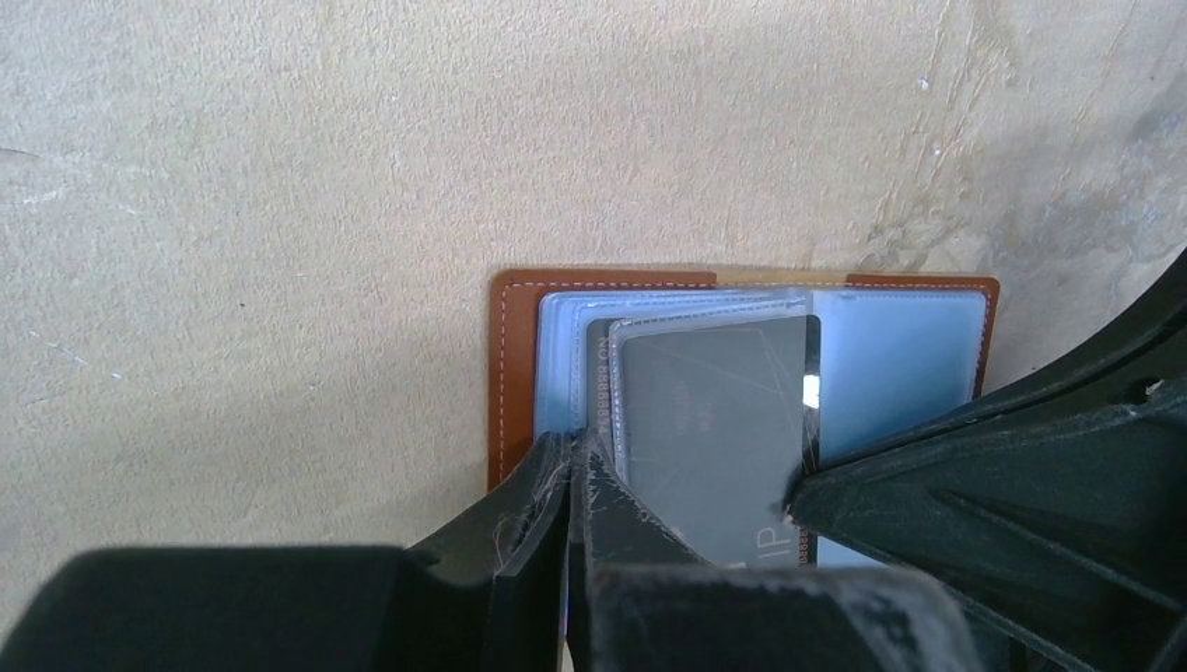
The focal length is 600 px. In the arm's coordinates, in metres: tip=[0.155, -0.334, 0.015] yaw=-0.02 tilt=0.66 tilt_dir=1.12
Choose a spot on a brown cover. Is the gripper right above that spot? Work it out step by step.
Brown cover: at (521, 286)
Where the gripper would land: (560, 428)
Offset right in the picture: about -0.010 m
Offset up in the picture: about 0.038 m
Picture right, in the arm's axes = (cos(yaw), sin(yaw)) = (cos(-0.02), sin(-0.02)) = (1.000, -0.020)
Picture up, in the arm's axes = (-sin(yaw), cos(yaw)) = (0.020, 1.000)
Move = offset right * picture right + offset up * picture up = -0.010 * (1.000, -0.020) + 0.038 * (0.020, 1.000) = (-0.009, 0.038) m
New position = tip + move = (0.155, -0.334) + (-0.009, 0.038) = (0.146, -0.296) m
Distance to move = sqrt((-0.009)^2 + 0.038^2) = 0.039 m
Lined up (within 0.02 m)? 0.039 >= 0.02, so no
